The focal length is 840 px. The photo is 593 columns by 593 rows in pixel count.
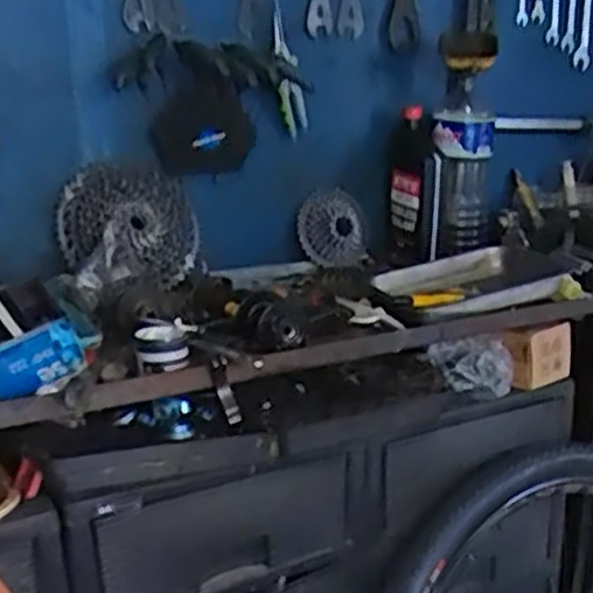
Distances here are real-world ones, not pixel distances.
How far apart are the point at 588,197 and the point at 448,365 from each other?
22.70 inches

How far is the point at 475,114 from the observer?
1349 millimetres

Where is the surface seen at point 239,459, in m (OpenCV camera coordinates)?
(-0.063, 0.182, 0.942)

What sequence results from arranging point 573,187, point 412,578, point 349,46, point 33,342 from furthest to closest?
1. point 573,187
2. point 349,46
3. point 412,578
4. point 33,342

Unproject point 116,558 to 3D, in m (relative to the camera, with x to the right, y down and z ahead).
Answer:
(-0.199, 0.291, 0.939)

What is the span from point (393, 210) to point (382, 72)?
223mm

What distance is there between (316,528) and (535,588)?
1.374ft

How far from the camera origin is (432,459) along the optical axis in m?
1.110

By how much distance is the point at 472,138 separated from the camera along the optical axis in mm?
1361

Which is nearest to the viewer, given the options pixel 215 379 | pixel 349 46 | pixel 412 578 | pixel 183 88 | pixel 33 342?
pixel 33 342

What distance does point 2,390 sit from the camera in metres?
0.825

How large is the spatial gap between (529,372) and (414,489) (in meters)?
0.239

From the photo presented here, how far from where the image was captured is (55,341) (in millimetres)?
837

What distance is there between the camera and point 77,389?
82.8cm

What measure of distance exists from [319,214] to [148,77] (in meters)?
0.356

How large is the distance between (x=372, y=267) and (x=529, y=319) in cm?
40.3

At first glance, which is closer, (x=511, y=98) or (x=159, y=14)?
(x=159, y=14)

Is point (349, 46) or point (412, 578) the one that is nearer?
point (412, 578)

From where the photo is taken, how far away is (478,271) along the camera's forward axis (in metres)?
1.258

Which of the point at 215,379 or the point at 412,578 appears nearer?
the point at 215,379

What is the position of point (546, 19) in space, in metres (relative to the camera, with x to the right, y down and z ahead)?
(0.444, -0.490, 1.500)

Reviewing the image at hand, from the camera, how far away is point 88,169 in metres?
1.218

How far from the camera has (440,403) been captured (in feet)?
3.509
